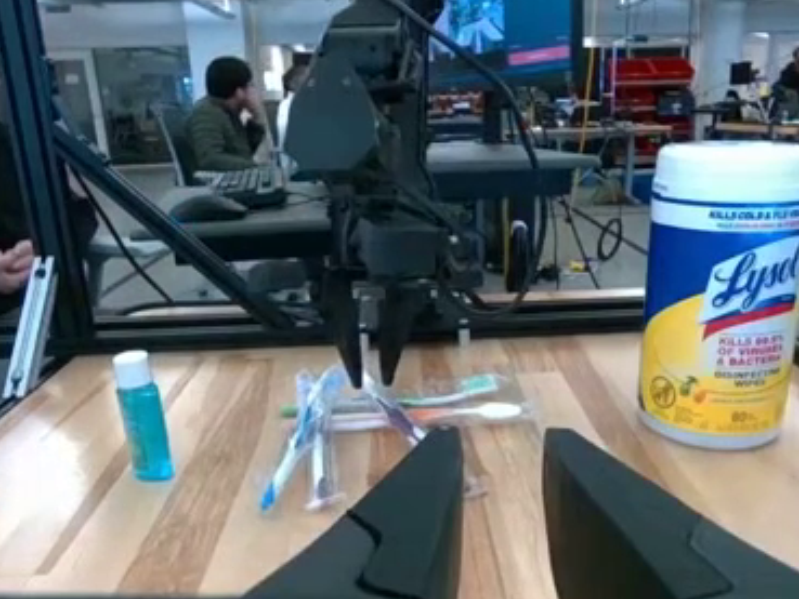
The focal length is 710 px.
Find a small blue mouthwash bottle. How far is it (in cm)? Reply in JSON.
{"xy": [139, 396], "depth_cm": 47.5}
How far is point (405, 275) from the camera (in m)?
0.511
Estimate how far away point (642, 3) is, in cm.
506.1
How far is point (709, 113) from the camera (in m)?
4.999
